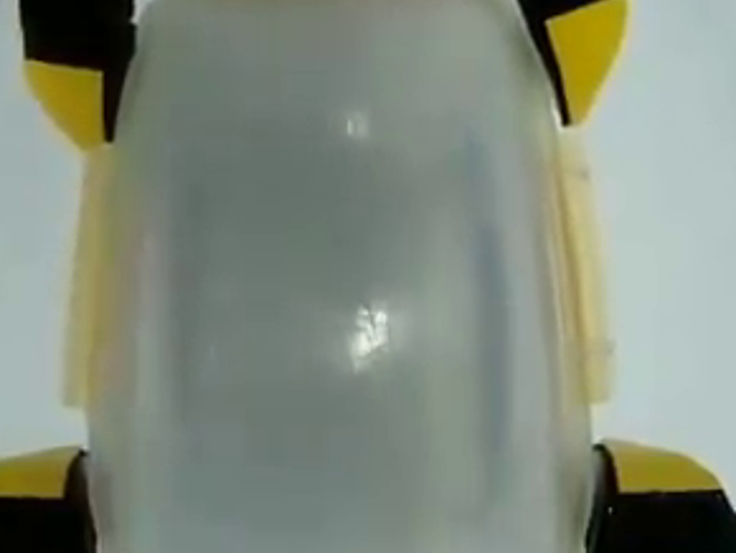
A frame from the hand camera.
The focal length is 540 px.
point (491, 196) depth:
146 mm
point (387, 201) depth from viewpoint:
145 mm
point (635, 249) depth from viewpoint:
191 mm
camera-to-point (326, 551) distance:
127 mm
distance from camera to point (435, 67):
149 mm
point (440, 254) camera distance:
144 mm
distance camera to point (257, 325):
138 mm
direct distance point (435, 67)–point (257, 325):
90 mm
